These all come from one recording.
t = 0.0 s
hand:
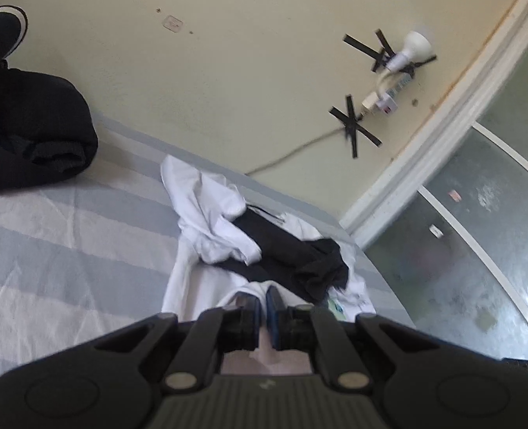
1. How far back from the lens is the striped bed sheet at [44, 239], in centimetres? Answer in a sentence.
The striped bed sheet at [44, 239] sits about 21.5 centimeters away.
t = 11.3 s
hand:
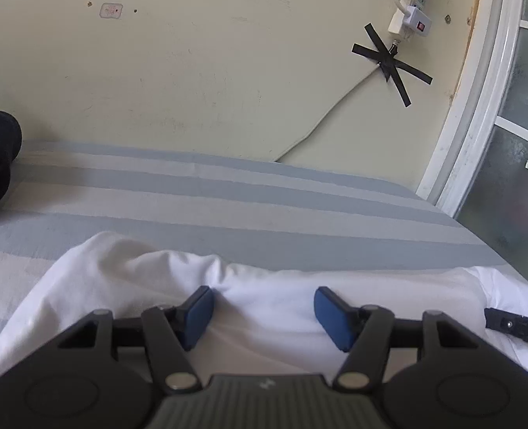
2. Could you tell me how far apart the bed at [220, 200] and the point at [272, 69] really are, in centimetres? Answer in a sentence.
It comes to 26.0 centimeters.
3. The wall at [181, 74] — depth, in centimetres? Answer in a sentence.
The depth is 39.9 centimeters.
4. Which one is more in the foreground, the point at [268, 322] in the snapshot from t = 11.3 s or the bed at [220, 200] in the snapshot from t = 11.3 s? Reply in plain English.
Closer: the point at [268, 322] in the snapshot from t = 11.3 s
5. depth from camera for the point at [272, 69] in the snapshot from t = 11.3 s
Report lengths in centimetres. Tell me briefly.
Approximately 43.4 centimeters.
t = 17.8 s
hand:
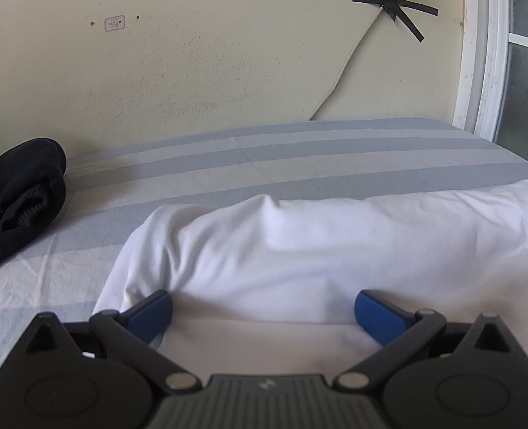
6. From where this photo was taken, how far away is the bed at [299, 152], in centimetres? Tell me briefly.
Somewhere near 35.0 centimeters.
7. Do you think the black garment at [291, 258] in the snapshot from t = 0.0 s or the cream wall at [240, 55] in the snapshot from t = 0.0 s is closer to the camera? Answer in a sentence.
The black garment is closer to the camera.
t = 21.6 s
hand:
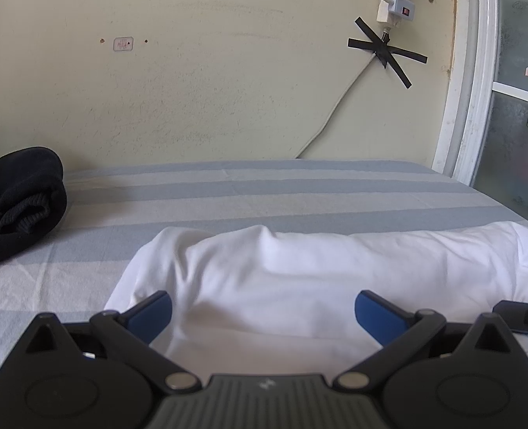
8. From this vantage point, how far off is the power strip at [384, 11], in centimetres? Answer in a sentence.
The depth is 43.2 centimeters.
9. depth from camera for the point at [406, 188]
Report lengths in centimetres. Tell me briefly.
About 42.6 centimeters.
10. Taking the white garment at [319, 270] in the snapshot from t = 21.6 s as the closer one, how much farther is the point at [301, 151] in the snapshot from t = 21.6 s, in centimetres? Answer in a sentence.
It's 38.4 centimeters farther away.
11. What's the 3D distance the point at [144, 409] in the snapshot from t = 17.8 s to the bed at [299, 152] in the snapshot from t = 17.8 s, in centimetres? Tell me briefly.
About 33.2 centimeters, straight-line.
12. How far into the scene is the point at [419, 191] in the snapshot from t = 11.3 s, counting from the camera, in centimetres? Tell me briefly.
64.8 centimeters, roughly.
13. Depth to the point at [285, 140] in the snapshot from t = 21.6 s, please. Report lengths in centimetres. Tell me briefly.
Maybe 53.8 centimeters.
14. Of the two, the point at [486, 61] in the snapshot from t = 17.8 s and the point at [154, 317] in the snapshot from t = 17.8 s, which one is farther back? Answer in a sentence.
The point at [486, 61] in the snapshot from t = 17.8 s is further away.
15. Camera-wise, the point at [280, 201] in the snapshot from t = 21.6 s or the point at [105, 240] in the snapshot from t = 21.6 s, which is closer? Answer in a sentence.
Pretty sure it's the point at [105, 240] in the snapshot from t = 21.6 s.
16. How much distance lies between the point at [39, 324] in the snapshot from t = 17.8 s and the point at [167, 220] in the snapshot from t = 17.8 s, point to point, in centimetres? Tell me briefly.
Around 9.8 centimeters.
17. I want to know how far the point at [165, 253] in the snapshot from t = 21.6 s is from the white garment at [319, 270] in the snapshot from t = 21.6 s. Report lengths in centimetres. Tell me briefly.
Approximately 9.3 centimeters.
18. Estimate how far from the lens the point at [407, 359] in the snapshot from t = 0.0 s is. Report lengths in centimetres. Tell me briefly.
Depth: 6.2 centimeters.
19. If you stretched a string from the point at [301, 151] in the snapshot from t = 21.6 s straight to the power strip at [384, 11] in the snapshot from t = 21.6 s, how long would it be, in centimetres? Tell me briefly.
Just about 34.4 centimeters.
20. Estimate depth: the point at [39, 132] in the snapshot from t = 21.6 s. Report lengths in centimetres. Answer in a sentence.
The camera is 39.6 centimeters from the point at [39, 132] in the snapshot from t = 21.6 s.
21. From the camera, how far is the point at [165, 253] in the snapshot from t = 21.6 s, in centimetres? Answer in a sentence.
That's 16.8 centimeters.
